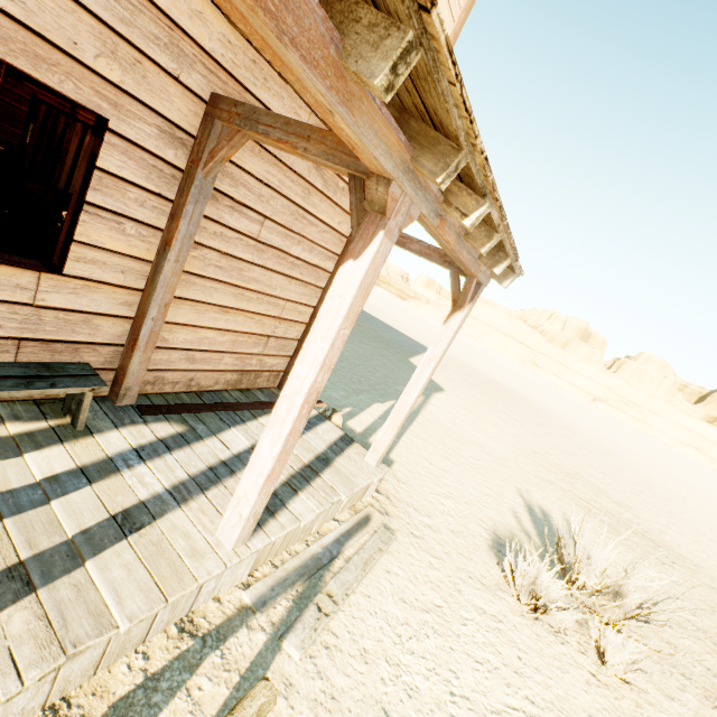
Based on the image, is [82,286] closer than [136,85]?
No

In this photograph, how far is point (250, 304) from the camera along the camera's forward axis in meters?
4.22

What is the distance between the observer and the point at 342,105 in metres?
1.38

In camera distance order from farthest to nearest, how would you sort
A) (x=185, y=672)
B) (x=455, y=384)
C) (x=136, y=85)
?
1. (x=455, y=384)
2. (x=136, y=85)
3. (x=185, y=672)

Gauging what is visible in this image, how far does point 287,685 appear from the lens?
2.34m

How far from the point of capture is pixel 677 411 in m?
79.8

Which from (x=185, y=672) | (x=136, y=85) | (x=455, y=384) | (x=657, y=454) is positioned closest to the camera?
(x=185, y=672)

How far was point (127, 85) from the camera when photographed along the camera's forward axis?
7.82ft

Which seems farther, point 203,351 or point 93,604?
point 203,351

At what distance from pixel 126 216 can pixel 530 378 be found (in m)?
66.7

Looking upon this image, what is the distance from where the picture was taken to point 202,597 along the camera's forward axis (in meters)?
2.48

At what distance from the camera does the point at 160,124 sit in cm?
264

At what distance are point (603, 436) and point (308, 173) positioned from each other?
3264 cm

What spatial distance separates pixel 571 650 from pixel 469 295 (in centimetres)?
408

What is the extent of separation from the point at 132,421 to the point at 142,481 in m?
0.77

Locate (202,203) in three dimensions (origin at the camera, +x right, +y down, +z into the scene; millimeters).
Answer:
(-1308, -1298, 3000)

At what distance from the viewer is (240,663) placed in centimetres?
232

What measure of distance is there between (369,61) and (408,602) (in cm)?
406

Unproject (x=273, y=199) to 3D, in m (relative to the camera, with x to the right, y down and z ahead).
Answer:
(-0.88, -1.65, 3.73)

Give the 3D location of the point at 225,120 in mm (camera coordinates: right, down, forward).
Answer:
(-997, -1789, 2693)

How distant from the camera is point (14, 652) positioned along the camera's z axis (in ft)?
5.12

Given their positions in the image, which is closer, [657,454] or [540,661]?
[540,661]

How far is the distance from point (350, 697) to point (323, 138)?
371 cm
